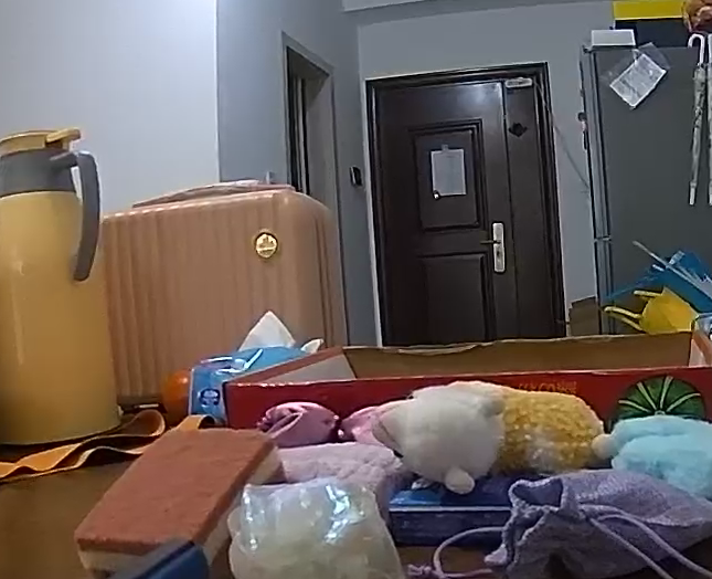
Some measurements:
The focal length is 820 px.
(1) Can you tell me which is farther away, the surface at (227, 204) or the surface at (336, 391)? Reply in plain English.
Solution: Looking at the surface at (227, 204) and the surface at (336, 391), the one further back is the surface at (227, 204).
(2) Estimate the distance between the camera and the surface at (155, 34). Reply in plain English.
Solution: The surface at (155, 34) lies at roughly 3.21 meters from the camera.
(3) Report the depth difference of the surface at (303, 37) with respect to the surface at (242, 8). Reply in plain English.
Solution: Behind the surface at (242, 8), at a greater camera distance, sits the surface at (303, 37), by 0.75 meters.
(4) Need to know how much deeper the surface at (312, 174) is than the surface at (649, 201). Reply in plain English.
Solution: Compared with the surface at (649, 201), the surface at (312, 174) is farther from the lens by 1.31 meters.
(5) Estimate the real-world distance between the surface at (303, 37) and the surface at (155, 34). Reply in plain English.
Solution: The distance from the surface at (303, 37) to the surface at (155, 34) is 1.14 meters.
